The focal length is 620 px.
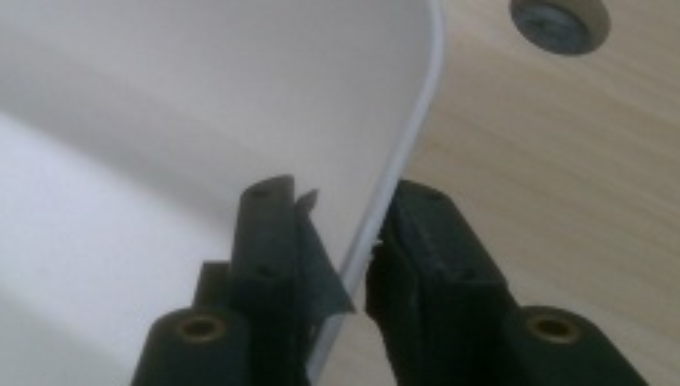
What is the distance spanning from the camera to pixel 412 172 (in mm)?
271

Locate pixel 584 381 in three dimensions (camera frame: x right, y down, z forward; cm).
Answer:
(2.4, 1.9, 6.4)

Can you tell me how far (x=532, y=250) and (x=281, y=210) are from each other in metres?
0.191

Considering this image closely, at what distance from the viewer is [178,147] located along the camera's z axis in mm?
236

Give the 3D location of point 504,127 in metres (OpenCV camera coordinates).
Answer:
(0.072, -0.029, 0.286)

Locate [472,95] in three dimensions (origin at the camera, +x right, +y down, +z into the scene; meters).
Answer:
(0.060, -0.045, 0.290)

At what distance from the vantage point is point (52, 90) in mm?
243

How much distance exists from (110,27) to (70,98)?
0.156 ft

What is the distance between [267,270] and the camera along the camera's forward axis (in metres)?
0.078

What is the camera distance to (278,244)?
84mm

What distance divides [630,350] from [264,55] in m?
0.179

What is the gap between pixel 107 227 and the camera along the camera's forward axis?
0.786ft

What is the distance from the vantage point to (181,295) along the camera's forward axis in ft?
0.764

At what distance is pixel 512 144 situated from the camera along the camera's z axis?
0.282m

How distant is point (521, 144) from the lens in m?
0.283

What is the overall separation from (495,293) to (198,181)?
0.594ft

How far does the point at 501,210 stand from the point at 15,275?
19.7 centimetres

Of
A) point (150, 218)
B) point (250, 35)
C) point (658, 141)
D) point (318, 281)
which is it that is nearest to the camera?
point (318, 281)

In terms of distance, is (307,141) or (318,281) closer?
(318,281)

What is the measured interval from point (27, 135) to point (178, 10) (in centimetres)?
11.0

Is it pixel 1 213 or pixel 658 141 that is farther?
pixel 658 141

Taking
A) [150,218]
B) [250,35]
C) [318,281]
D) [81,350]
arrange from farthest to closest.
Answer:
[150,218] → [81,350] → [250,35] → [318,281]

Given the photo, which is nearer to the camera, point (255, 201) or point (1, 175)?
point (255, 201)
